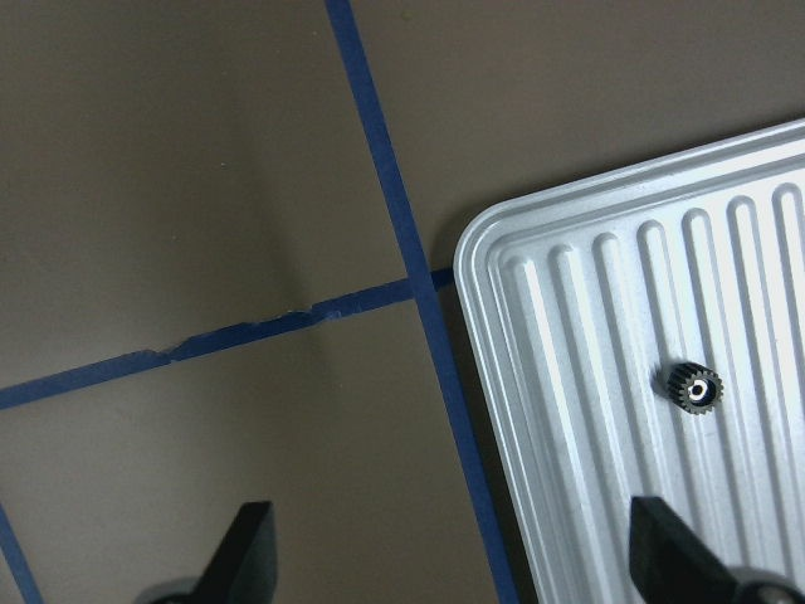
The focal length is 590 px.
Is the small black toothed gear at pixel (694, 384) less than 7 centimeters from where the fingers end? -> no
